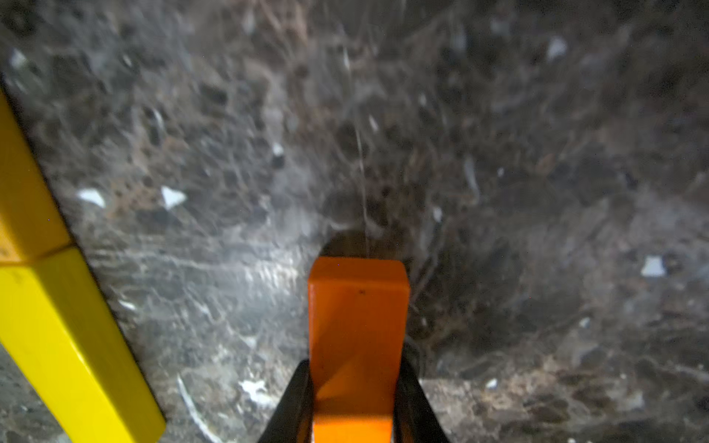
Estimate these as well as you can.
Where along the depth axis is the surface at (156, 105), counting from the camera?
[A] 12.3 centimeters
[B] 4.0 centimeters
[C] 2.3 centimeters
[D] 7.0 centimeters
[D]
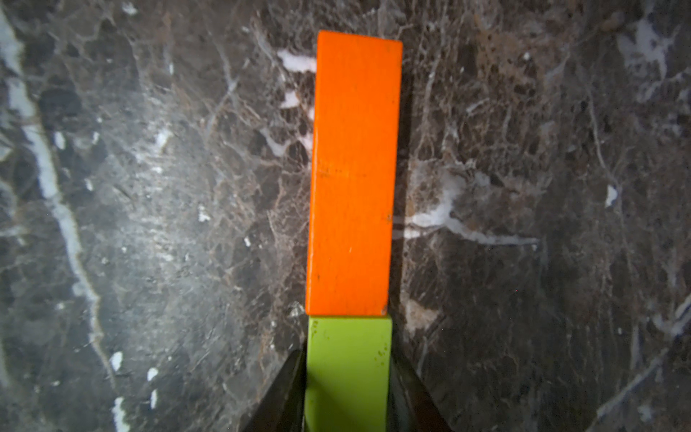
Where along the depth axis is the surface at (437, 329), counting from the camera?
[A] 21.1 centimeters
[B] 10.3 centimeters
[B]
